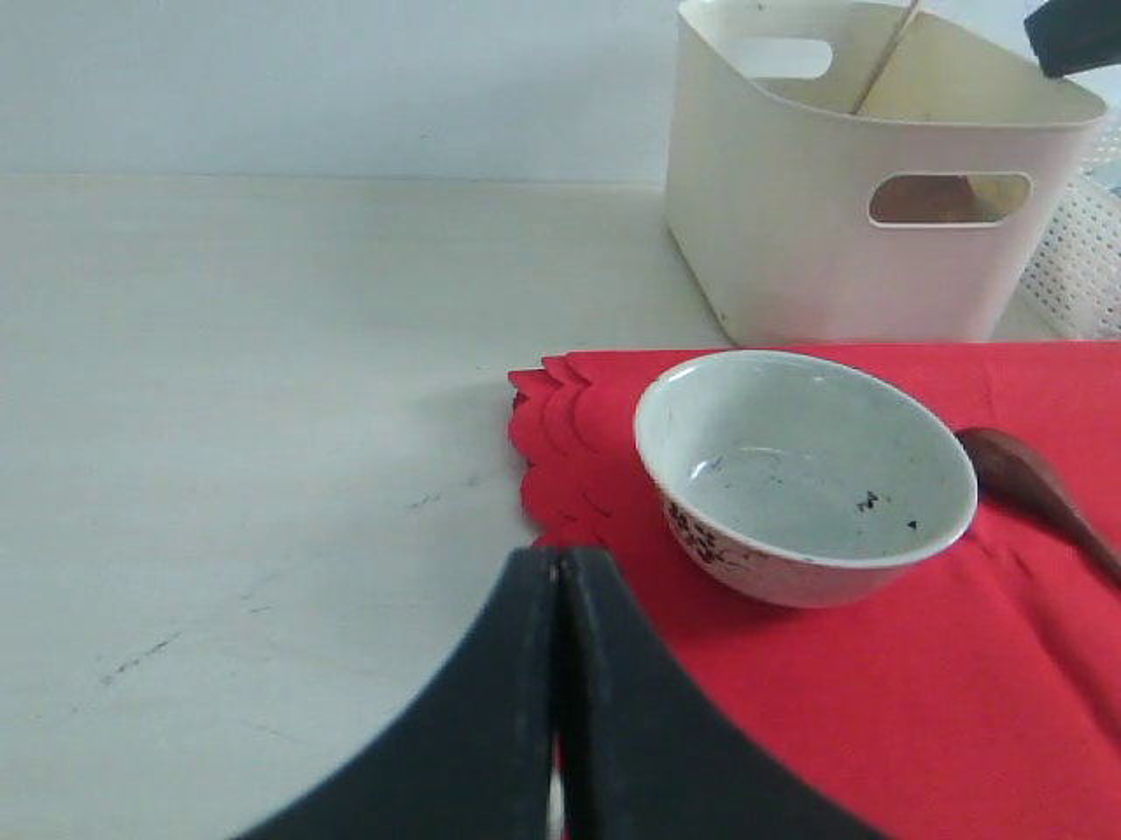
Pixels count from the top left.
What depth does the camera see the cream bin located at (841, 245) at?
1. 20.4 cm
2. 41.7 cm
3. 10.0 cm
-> 2. 41.7 cm
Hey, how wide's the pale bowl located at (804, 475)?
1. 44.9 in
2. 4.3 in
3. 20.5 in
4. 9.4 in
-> 2. 4.3 in
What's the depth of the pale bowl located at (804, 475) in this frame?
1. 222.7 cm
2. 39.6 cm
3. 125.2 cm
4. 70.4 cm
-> 2. 39.6 cm
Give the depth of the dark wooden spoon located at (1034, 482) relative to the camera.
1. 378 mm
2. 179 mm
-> 1. 378 mm
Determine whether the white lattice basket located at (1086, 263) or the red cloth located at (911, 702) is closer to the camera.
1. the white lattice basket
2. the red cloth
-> 2. the red cloth
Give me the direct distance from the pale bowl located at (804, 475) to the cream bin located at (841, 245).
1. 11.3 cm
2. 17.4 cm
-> 1. 11.3 cm
